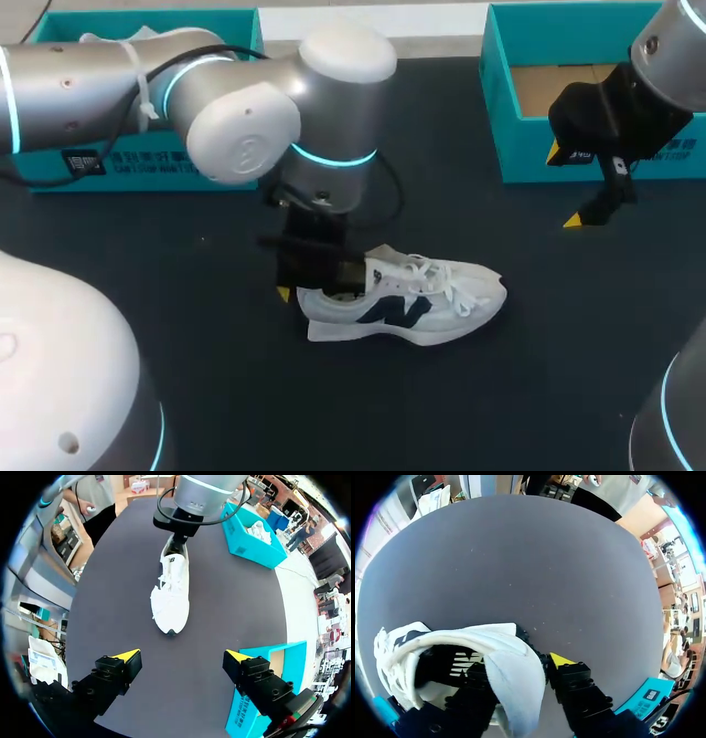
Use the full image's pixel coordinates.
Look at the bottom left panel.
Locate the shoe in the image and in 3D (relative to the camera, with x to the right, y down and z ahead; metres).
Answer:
[171, 593], at (-0.029, -0.041, 0.280)

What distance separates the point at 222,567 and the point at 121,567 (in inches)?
15.18

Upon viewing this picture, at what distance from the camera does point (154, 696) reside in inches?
10.66

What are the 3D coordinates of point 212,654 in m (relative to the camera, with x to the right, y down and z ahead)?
(0.089, 0.139, 0.329)

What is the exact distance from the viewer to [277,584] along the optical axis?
46.3 cm

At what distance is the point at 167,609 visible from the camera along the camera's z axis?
10.95 inches

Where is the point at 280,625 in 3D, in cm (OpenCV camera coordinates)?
(45.6, 7.1, 39.9)

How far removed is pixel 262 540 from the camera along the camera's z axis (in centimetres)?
32.8

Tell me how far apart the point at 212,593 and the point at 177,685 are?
1.047 feet

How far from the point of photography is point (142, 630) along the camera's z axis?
321mm

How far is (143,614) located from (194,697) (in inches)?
12.13

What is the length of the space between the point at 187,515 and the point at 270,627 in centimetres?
49.7

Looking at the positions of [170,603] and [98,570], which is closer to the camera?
[170,603]

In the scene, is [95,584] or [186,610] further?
[95,584]

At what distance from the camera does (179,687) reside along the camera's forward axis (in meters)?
0.289

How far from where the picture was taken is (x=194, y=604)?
36.4cm

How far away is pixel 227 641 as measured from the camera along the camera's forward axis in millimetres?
346
